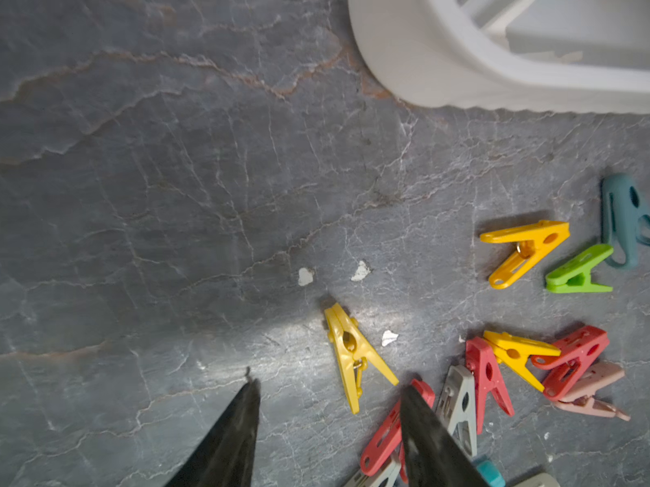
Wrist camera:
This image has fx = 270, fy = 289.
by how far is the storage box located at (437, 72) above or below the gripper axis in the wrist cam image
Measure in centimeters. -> Estimate: 9.4 cm up.
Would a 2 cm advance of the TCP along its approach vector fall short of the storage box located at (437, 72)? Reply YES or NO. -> YES
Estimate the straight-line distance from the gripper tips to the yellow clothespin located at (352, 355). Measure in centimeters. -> Something like 4.2 cm.
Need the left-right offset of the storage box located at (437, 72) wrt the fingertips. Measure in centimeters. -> Just about 3.8 cm to the right.
